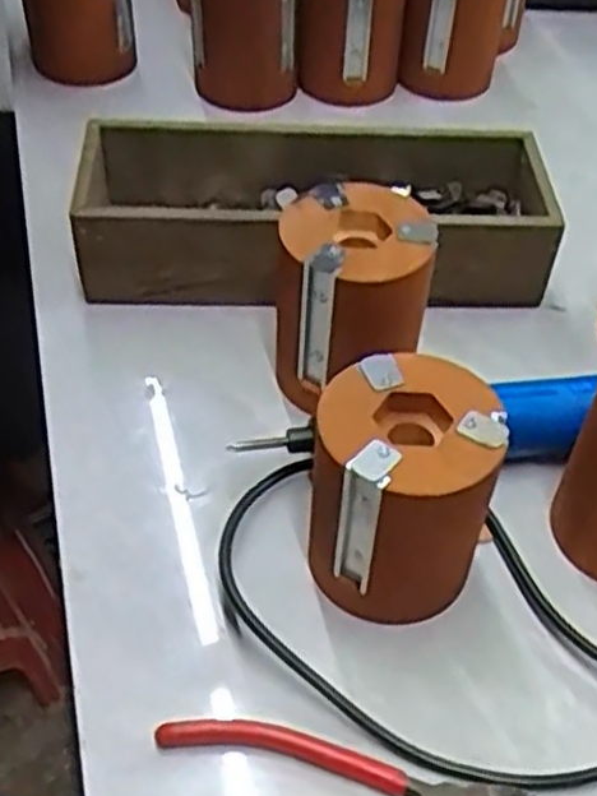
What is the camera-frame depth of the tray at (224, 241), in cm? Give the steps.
Edges: (70, 212), (562, 215)
Real size parallel to the image plane: about 30.4 cm
Apparent size = sqrt((562 - 70)^2 + (215 - 212)^2) = 492 px
Focal length: about 940 px
Depth = focal length * real size / apparent size = 940 * 30.4 / 492 = 58.1 cm
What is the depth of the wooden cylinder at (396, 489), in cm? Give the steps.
Edges: (407, 352), (407, 624)
Real size parallel to the image plane: about 12.0 cm
Apparent size = 624 - 352 = 272 px
Depth = focal length * real size / apparent size = 940 * 12.0 / 272 = 41.5 cm
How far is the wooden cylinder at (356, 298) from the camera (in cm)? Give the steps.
Edges: (312, 188), (312, 414)
Real size parallel to the image plane: about 11.9 cm
Apparent size = 414 - 188 = 226 px
Depth = focal length * real size / apparent size = 940 * 11.9 / 226 = 49.5 cm
